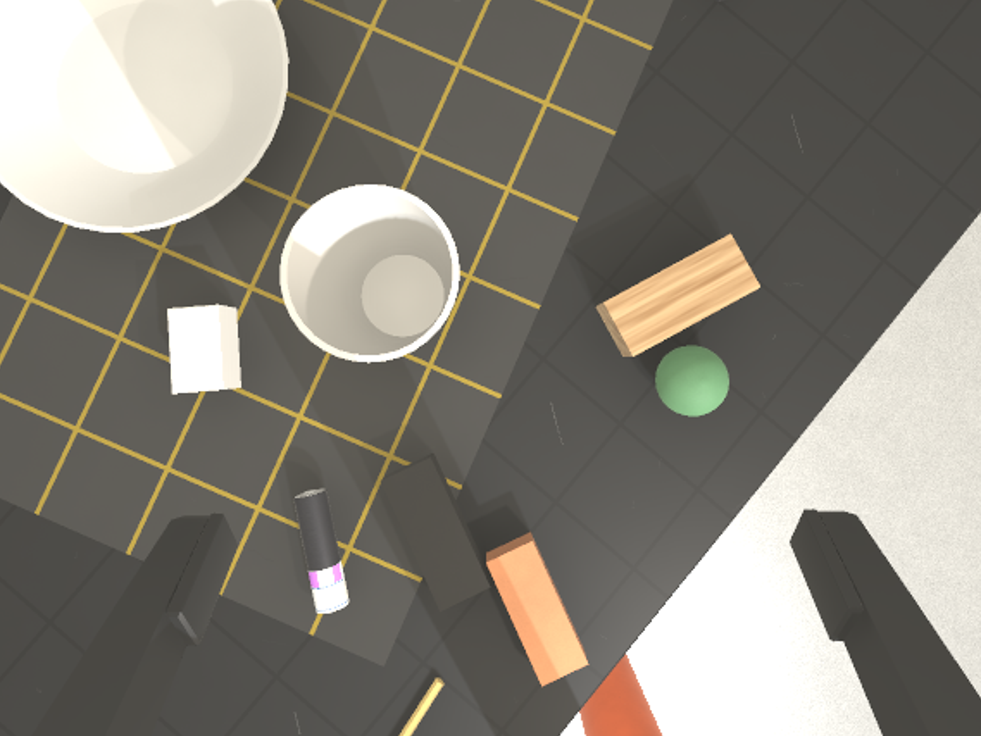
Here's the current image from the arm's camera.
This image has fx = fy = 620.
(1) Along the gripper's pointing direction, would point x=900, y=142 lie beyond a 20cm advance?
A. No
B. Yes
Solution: B
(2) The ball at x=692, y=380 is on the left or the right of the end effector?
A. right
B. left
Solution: A
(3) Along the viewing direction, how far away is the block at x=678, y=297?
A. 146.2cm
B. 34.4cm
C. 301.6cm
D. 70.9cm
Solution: B
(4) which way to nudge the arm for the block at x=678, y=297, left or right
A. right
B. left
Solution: A
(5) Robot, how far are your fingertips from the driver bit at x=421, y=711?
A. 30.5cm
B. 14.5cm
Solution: A
